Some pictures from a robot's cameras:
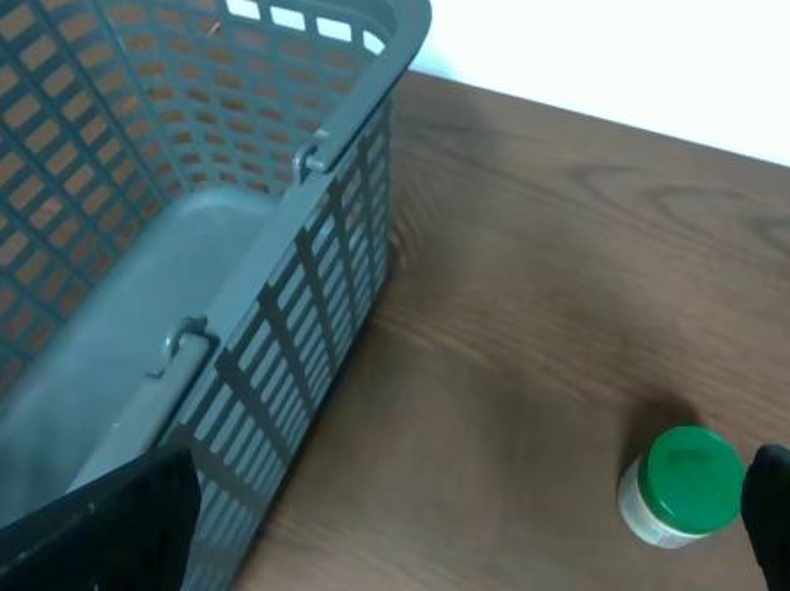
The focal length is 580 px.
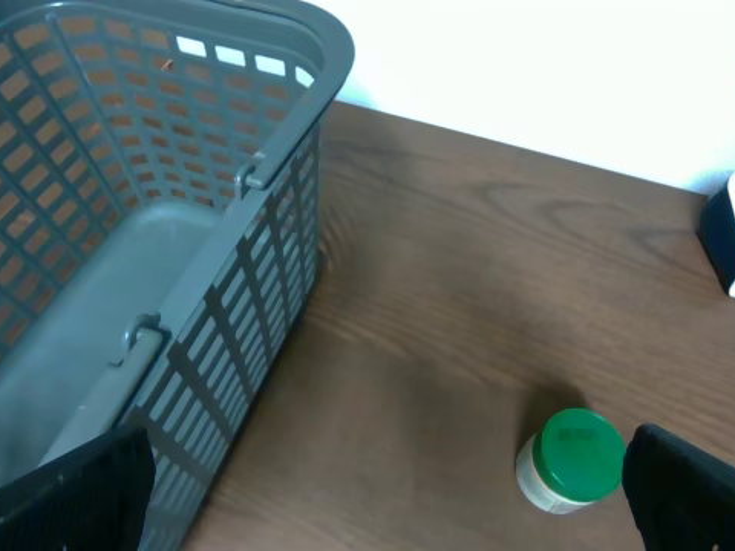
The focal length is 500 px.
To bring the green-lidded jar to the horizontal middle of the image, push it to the left.
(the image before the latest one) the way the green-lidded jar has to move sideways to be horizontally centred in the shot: left.
